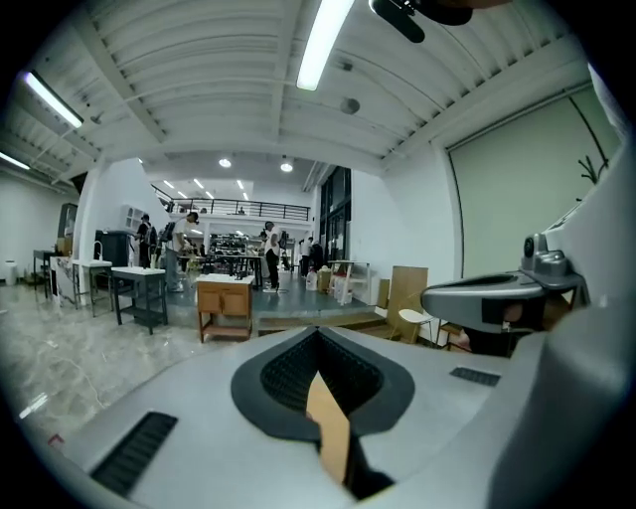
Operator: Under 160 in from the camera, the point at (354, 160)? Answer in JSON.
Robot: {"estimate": true}
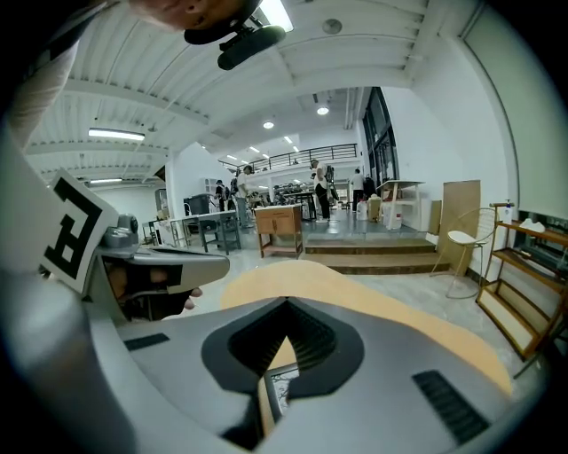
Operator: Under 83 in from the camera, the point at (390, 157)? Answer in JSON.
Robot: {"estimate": false}
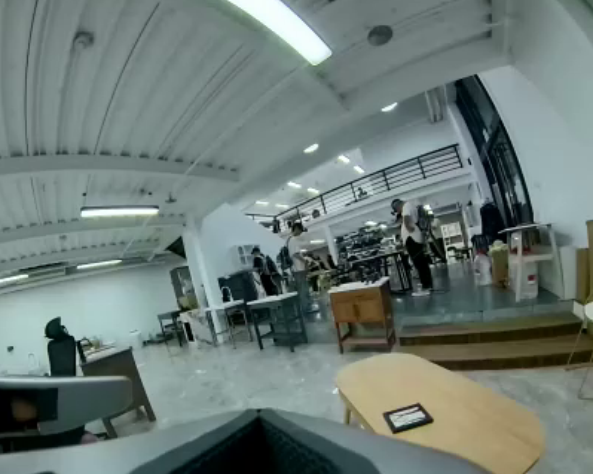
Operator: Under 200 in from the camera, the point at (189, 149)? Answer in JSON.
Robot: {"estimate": true}
